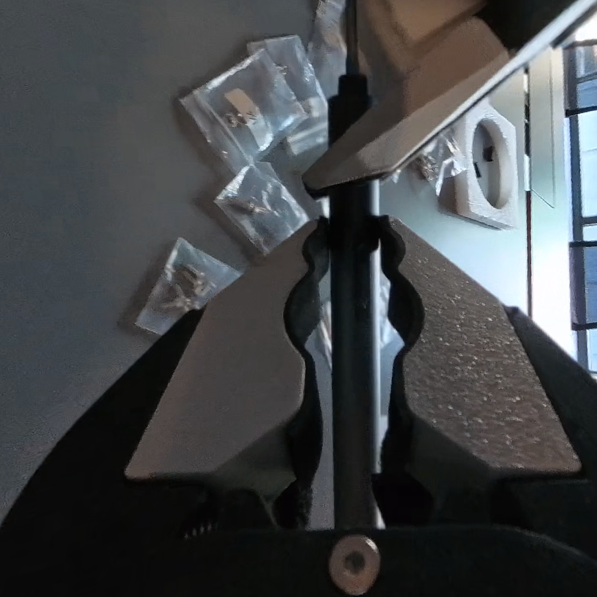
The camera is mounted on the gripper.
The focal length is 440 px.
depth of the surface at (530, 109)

51.3 centimeters

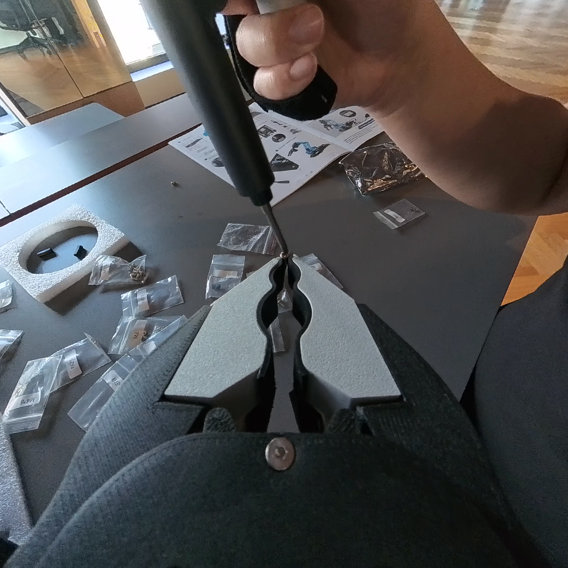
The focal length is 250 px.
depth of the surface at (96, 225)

33.8 centimeters

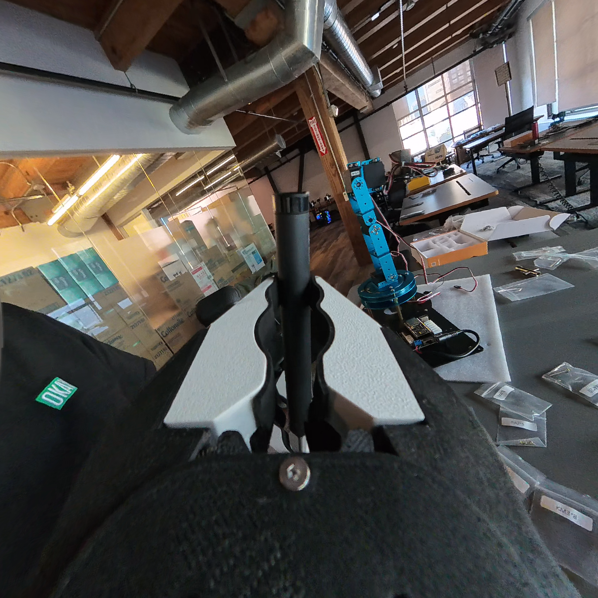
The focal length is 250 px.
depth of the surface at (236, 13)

210.3 centimeters

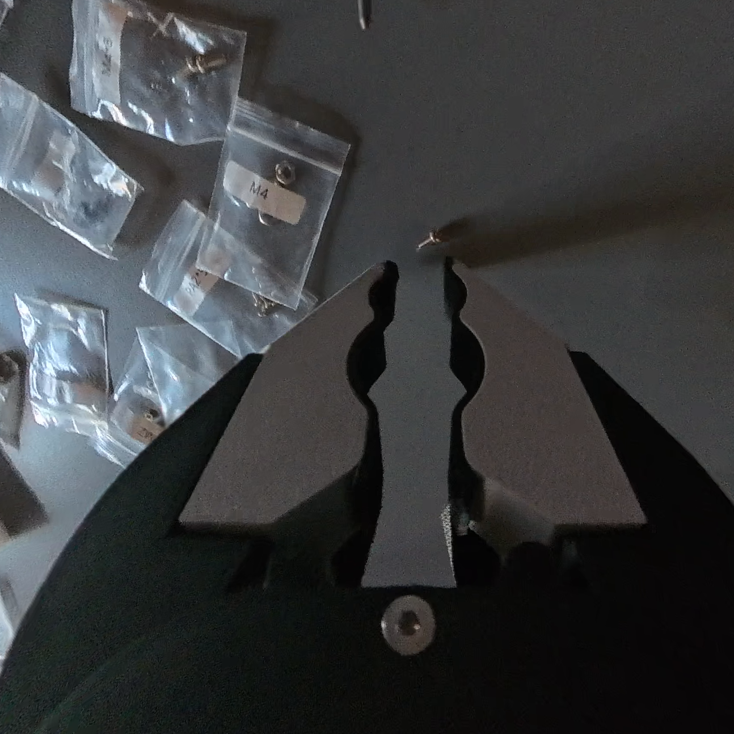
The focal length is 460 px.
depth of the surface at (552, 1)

10.8 centimeters

